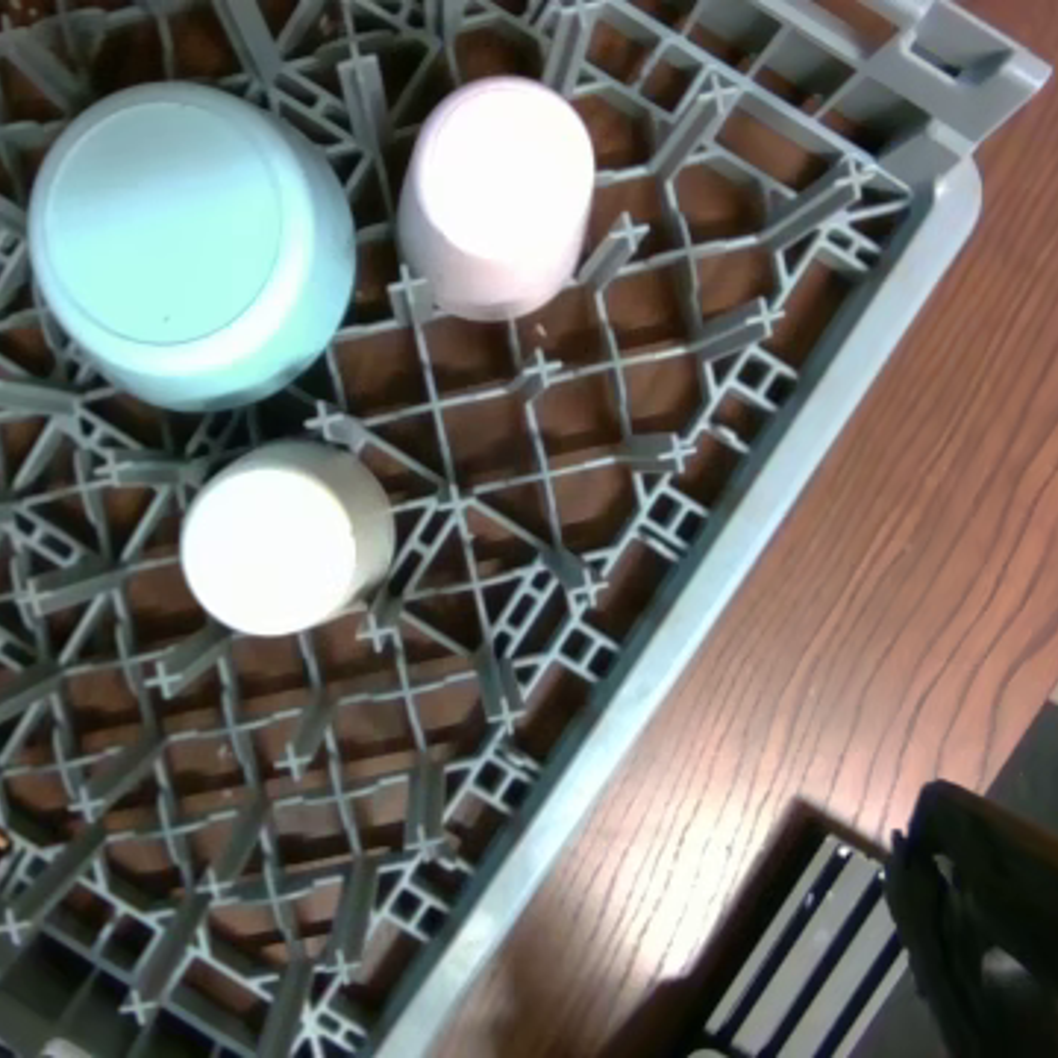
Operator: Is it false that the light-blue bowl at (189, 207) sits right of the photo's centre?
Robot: yes
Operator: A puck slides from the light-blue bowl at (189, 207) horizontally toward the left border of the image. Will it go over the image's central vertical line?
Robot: no
